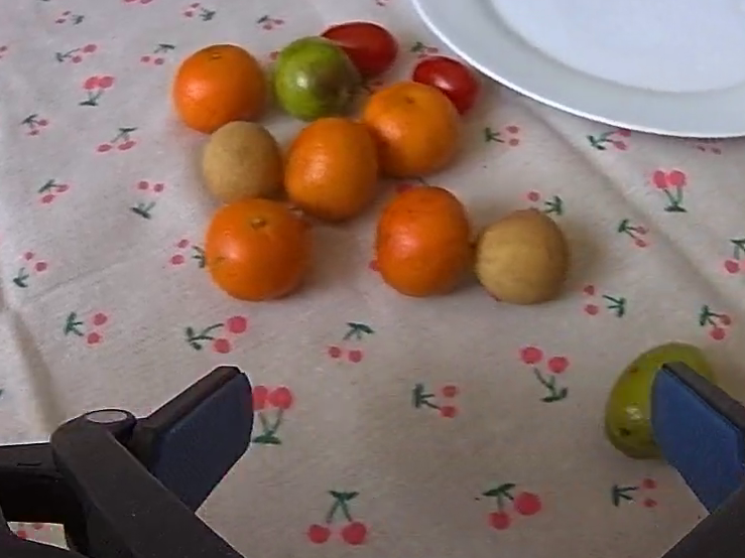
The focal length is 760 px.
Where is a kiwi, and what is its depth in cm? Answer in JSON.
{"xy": [243, 156], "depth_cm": 22.2}
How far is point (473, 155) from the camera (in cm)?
25.9
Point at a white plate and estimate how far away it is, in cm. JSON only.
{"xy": [624, 6], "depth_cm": 32.3}
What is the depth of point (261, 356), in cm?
20.1
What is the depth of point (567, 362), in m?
0.209
